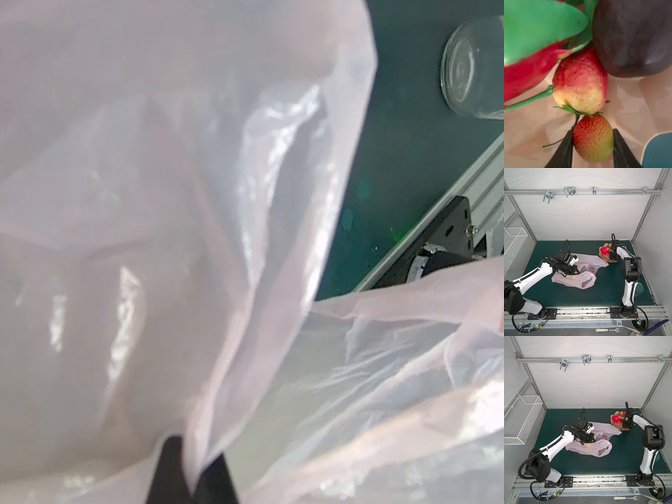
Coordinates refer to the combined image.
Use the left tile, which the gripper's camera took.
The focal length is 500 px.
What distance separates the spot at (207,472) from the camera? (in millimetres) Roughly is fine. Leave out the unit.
90

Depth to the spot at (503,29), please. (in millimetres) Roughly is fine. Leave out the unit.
431

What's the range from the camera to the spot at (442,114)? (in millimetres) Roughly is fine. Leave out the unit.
483

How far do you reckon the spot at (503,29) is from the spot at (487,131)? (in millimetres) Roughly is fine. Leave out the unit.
141

